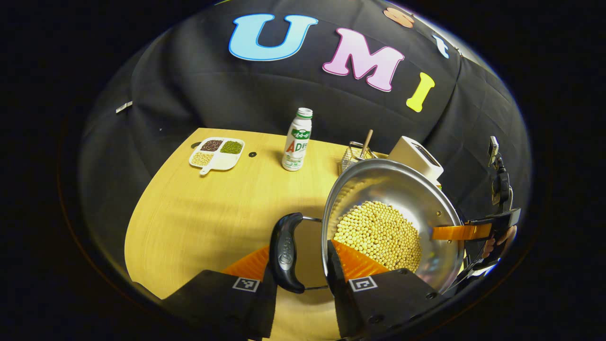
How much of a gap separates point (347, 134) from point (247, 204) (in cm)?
57.8

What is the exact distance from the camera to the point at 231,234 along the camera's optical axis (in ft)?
0.88

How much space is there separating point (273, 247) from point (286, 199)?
271 mm

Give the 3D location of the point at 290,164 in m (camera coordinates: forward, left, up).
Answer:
(0.435, 0.037, 0.029)

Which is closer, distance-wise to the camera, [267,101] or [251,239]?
[251,239]

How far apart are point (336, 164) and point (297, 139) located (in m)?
0.21

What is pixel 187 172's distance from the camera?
1.153 ft

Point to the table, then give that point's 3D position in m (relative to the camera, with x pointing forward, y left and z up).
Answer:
(203, 213), at (0.281, 0.230, -0.103)

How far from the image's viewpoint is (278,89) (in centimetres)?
50.8

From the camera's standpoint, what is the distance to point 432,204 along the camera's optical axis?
212 millimetres

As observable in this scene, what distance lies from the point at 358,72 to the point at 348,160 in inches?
17.31

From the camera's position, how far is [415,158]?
432 millimetres

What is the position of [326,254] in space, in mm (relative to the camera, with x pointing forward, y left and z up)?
(110, -20, -77)

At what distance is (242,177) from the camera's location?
390mm

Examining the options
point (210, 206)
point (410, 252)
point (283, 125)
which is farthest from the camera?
point (283, 125)

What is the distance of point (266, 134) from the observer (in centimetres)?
59.0

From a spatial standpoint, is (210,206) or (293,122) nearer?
(210,206)

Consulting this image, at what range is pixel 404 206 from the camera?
0.24m
